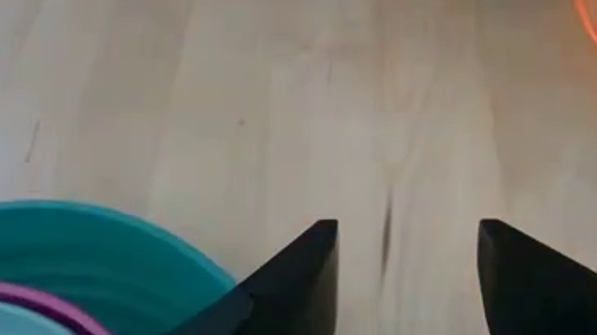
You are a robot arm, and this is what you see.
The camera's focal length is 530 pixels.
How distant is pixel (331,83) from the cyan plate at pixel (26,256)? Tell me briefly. I'd say 129mm.
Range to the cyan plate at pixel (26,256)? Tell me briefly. Close to 192mm.
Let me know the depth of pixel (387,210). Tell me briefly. It's 191mm away.
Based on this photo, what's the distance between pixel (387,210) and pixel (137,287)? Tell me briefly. ~89mm
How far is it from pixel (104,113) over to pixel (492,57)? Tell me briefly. approx 173mm
